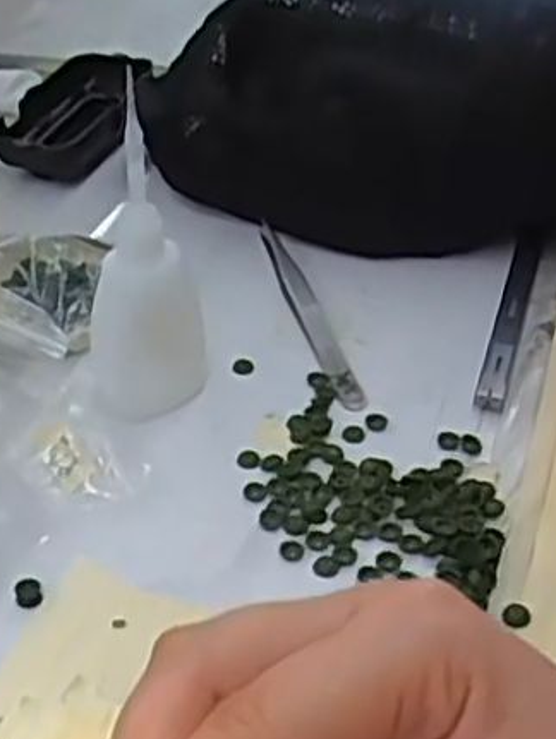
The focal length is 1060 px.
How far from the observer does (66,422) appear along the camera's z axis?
1.281ft

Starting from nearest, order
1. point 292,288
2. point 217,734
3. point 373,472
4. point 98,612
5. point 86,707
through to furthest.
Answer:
point 217,734 < point 86,707 < point 98,612 < point 373,472 < point 292,288

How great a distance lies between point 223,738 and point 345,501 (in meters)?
0.193

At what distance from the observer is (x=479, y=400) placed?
0.406 metres

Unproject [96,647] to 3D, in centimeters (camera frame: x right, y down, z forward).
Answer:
(-5.6, 8.6, 31.9)

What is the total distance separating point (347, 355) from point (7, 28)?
446mm

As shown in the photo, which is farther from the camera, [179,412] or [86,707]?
[179,412]

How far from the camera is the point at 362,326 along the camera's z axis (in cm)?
44.6

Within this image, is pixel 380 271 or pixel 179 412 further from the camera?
pixel 380 271

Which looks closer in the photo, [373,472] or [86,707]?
[86,707]

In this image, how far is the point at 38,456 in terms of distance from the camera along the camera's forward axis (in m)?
0.379

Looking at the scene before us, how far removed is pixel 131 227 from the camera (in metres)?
0.371

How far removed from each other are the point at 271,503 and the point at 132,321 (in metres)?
0.084

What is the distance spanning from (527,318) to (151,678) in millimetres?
298

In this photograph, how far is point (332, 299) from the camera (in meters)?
0.458

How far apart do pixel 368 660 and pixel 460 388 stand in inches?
9.37

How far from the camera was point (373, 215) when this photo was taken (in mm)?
473

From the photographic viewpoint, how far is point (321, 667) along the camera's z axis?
0.607 ft

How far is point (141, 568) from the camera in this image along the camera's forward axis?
1.114 ft

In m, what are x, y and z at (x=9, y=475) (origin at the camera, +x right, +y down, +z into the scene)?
(-0.095, 0.038, 0.367)

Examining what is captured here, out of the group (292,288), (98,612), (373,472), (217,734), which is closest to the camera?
(217,734)

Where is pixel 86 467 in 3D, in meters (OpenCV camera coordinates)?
(-0.068, 0.035, 0.371)

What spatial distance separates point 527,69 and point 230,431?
0.200 meters
